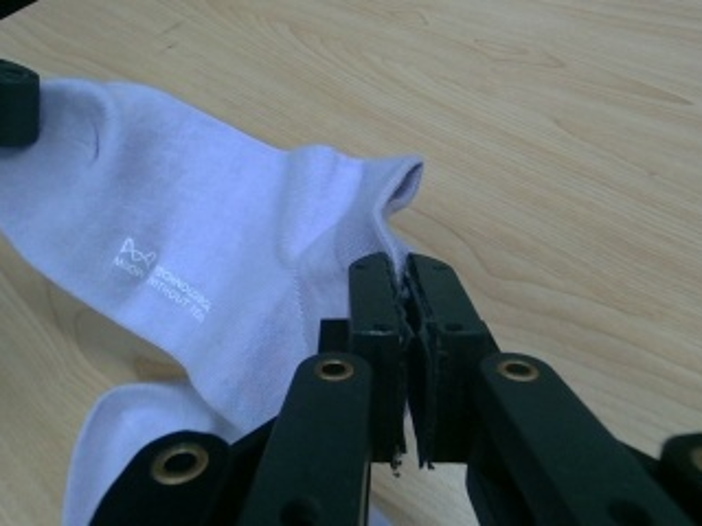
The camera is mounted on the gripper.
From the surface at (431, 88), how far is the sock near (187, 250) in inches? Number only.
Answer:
7.7
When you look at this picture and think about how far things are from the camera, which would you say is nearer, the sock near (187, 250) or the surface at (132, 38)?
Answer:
sock near (187, 250)
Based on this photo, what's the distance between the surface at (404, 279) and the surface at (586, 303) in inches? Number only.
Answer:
5.1
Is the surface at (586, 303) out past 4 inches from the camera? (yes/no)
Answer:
Yes
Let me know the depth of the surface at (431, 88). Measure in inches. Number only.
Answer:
11.3
